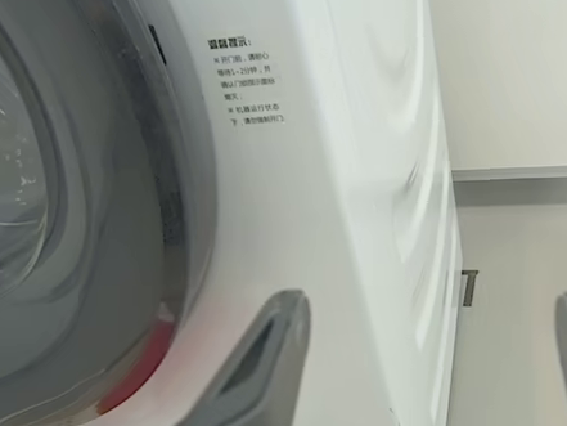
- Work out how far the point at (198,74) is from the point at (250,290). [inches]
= 5.3
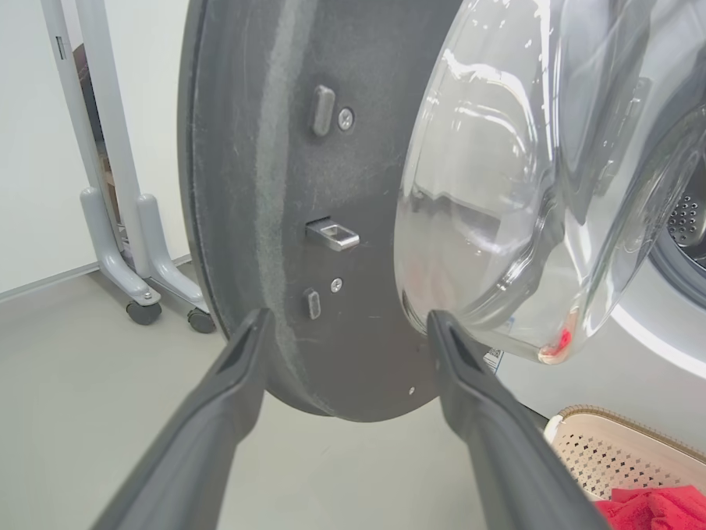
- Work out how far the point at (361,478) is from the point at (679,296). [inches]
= 18.3
